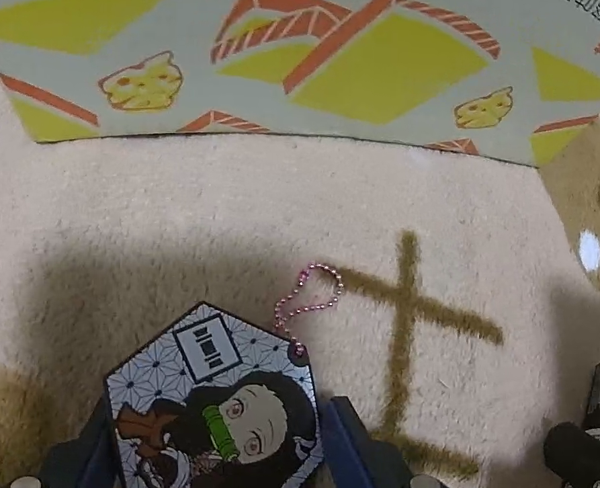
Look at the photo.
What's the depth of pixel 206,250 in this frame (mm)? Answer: 133 mm
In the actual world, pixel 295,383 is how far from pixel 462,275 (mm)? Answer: 81 mm
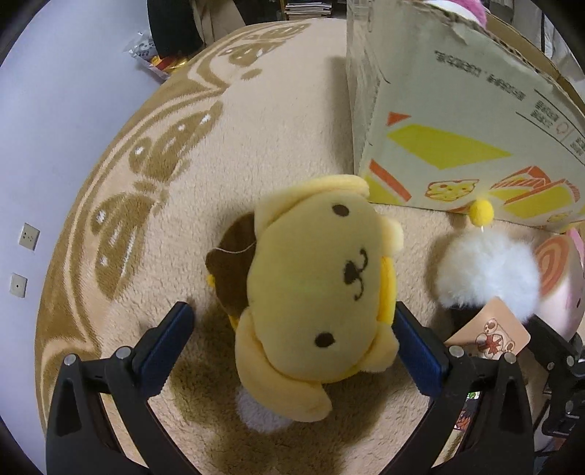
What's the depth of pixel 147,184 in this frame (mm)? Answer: 162 mm
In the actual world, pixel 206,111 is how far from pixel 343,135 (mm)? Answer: 142 mm
